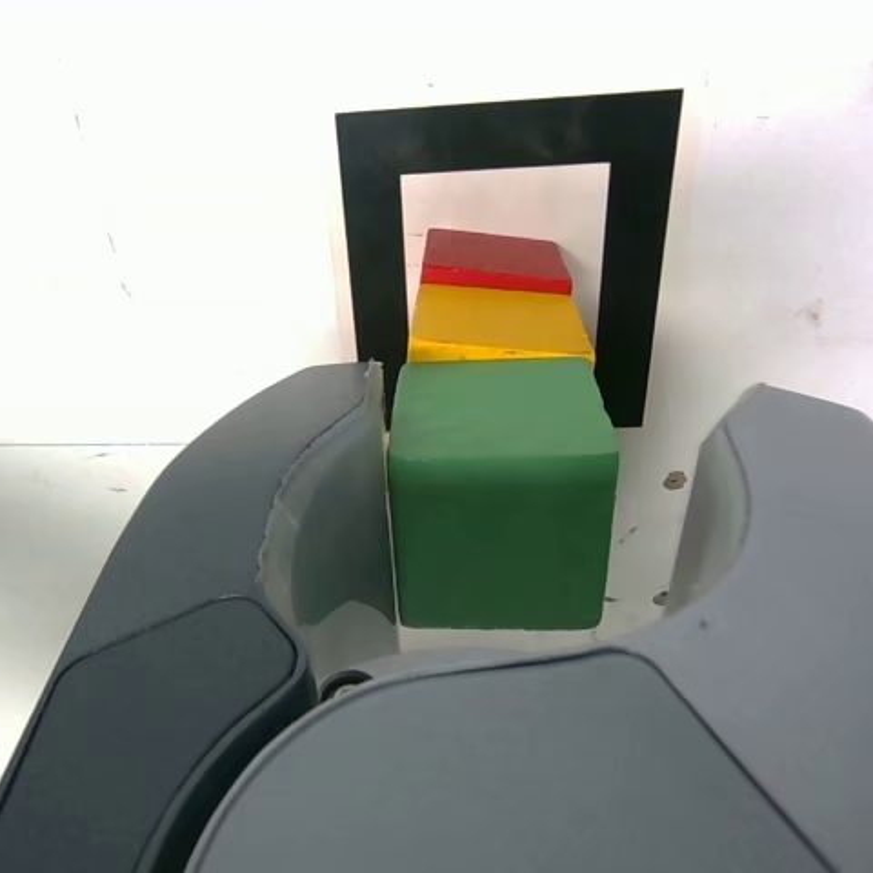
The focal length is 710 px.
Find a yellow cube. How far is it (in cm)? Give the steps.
Position in the image: (461, 322)
Edges: (413, 322), (583, 324)
Span in pixels = √((583 - 413)² + (324 - 322)²) = 170 px
True span ≈ 4.0 cm
Depth = focal length · true span / span in pixels = 710 · 4.0 / 170 = 16.7 cm
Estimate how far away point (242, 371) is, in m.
0.251
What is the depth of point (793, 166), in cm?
20.1
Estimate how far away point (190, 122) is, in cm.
21.1
